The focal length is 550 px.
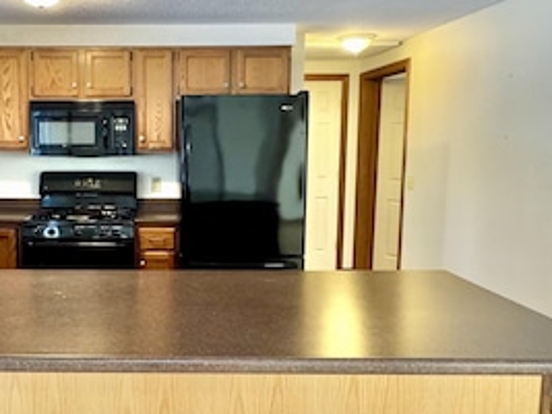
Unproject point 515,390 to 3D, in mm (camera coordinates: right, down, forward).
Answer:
(627, 505, 1729)

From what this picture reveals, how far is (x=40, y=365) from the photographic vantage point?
1.24 meters

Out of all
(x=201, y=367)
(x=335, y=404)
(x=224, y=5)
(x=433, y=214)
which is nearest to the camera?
(x=201, y=367)

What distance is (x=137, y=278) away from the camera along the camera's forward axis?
1960mm

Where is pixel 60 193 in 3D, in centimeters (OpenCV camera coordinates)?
(-165, -10, 392)

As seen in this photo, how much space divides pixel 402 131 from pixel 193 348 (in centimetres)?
454

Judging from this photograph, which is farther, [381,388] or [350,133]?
[350,133]

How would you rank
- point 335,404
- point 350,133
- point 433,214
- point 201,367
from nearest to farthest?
1. point 201,367
2. point 335,404
3. point 433,214
4. point 350,133

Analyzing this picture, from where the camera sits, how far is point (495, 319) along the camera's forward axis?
180 cm

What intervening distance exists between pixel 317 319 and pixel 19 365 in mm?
854

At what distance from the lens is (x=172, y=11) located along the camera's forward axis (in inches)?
134

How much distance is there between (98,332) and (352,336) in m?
0.69

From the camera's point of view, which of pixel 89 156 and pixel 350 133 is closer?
pixel 89 156

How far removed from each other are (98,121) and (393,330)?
2.74 meters

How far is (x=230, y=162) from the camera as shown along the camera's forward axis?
11.5 feet

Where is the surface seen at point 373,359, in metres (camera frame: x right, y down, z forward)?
(0.21, 0.37, 1.44)

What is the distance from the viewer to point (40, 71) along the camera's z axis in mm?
3619

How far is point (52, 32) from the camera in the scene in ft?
12.0

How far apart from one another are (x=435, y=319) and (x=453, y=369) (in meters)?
0.30

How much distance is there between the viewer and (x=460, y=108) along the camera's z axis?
407 centimetres

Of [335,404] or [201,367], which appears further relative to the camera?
[335,404]

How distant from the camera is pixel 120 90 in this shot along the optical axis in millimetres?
3766

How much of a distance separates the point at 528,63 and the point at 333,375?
2496 mm
